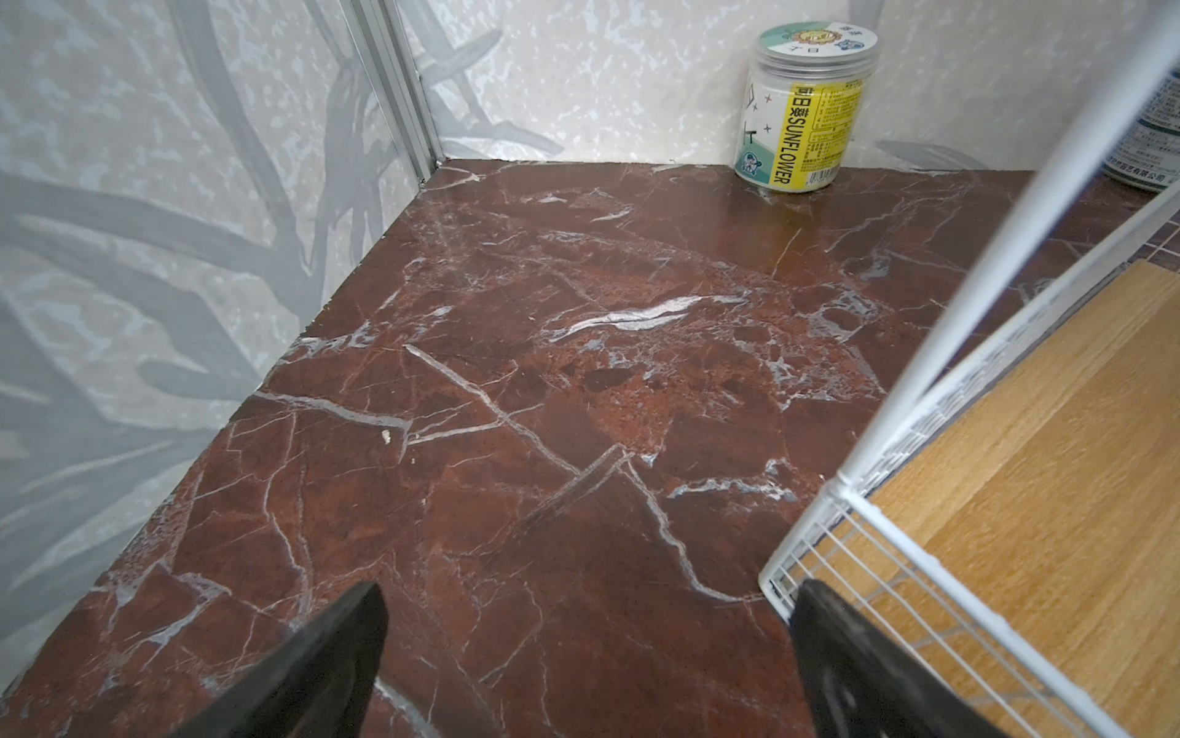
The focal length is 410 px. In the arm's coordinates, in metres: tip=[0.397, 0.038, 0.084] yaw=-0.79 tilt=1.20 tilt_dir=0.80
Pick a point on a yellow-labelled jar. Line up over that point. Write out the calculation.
Yellow-labelled jar: pixel (813, 63)
Going straight down, the gripper lands at: (603, 661)
Error right in the image ≈ 0.151 m
Error up in the image ≈ 0.291 m
Image right, in the arm's axes = (cos(yaw), sin(yaw)) = (cos(-0.79), sin(-0.79)) = (0.704, -0.710)
Image up, in the arm's axes = (-sin(yaw), cos(yaw)) = (0.710, 0.704)
Move = error right × image right + error up × image up = 0.151 × (0.704, -0.710) + 0.291 × (0.710, 0.704) = (0.313, 0.098) m
New position = tip + move = (0.397, 0.038) + (0.313, 0.098) = (0.710, 0.136) m
Distance to move = √(0.313² + 0.098²) = 0.328 m
Lined up before moving (within 0.02 m)? 0.328 ≥ 0.02, so no
